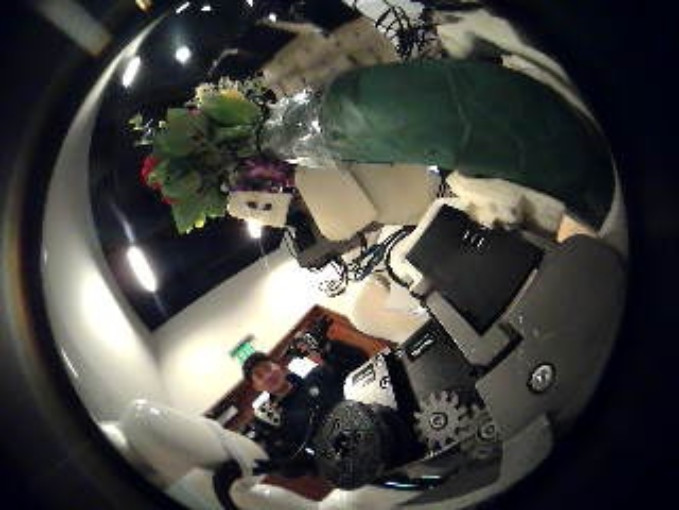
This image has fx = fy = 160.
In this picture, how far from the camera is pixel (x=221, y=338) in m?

1.95 m

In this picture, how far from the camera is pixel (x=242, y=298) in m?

2.62 m

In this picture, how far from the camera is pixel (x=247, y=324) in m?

2.19 m

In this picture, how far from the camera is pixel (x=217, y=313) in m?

2.33 m

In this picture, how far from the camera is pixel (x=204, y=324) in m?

2.12 m

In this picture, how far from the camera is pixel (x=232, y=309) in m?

2.42 m

